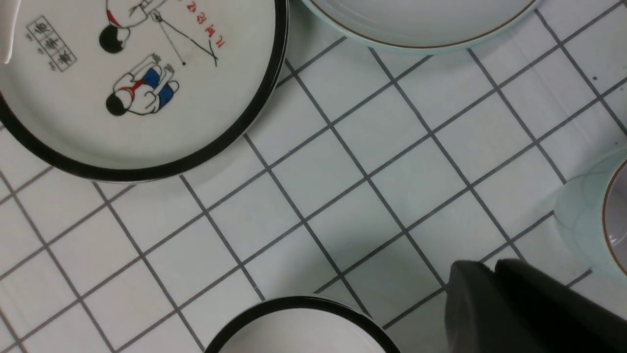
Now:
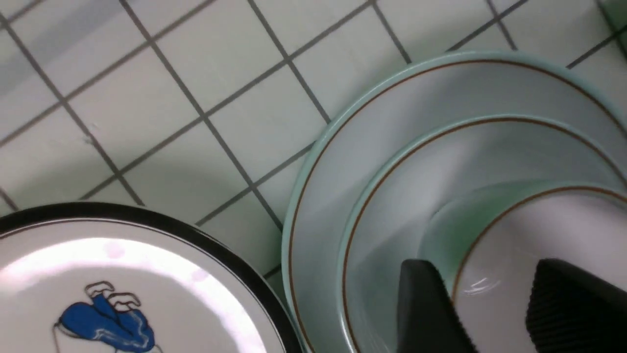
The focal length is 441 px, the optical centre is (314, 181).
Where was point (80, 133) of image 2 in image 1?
out of view
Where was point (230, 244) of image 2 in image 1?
out of view
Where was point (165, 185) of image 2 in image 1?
out of view
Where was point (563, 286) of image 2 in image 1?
on the gripper
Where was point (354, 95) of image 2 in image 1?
out of view
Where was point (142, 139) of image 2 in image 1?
out of view
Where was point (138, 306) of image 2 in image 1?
out of view
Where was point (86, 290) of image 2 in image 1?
out of view
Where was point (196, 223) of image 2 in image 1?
out of view
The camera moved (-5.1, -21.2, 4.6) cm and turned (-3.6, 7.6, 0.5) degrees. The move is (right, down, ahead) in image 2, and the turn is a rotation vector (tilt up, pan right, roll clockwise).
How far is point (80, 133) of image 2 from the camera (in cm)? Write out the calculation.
In image 1: out of view, so can't triangulate
Depth by eye: about 20.7 cm
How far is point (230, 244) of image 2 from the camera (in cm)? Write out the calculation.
In image 1: out of view, so can't triangulate
Depth by eye: about 21.9 cm
